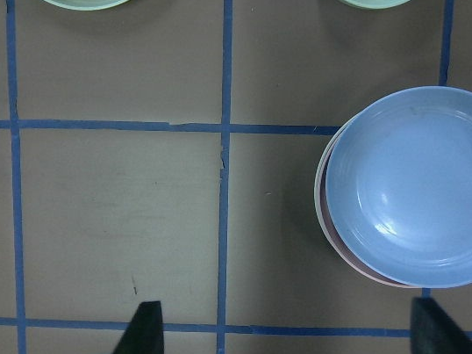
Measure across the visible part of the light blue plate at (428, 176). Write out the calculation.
Actual span ≈ 20.3 cm
Edges: (428, 87), (428, 286)
Span in the image = 286 - 87 = 199 px
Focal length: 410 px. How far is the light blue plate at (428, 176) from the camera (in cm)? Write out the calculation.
Depth = focal length · actual span / span in the image = 410 · 20.3 / 199 = 41.8 cm
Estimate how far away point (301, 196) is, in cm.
47.3
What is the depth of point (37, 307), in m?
0.493
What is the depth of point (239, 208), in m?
0.475
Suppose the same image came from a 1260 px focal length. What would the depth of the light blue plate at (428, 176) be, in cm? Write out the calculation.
Depth = focal length · actual span / span in the image = 1260 · 20.3 / 199 = 128.5 cm
